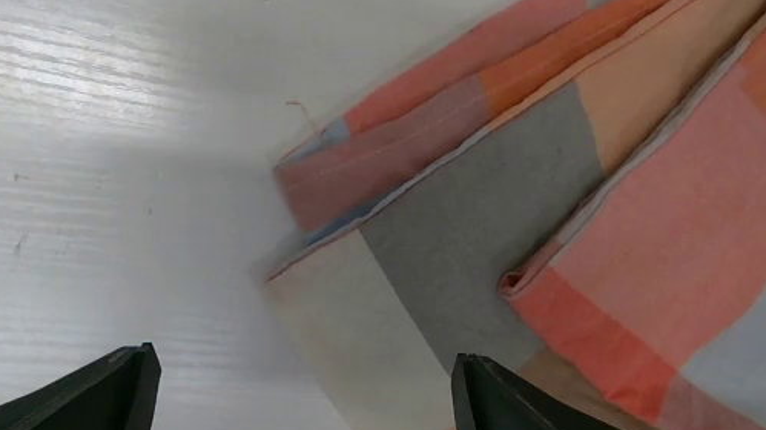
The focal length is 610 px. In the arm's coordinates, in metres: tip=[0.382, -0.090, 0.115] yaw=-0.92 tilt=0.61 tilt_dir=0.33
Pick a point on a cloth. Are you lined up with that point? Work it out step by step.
Cloth: pixel (381, 303)
Going straight down, the gripper lands at: (259, 266)
Gap right in the picture ≈ 0.050 m
Gap up in the picture ≈ -0.018 m
Picture right, in the arm's axes = (cos(yaw), sin(yaw)) = (cos(-0.92), sin(-0.92)) = (0.606, -0.796)
Picture up, in the arm's axes = (-sin(yaw), cos(yaw)) = (0.796, 0.606)
Move = gap right × picture right + gap up × picture up = 0.050 × (0.606, -0.796) + (-0.018) × (0.796, 0.606) = (0.016, -0.051) m
Goal = tip + move = (0.382, -0.090) + (0.016, -0.051) = (0.398, -0.141) m
Length of the move = √(0.016² + (-0.051)²) = 0.053 m
Lined up (within 0.02 m)? 0.053 ≥ 0.02, so no
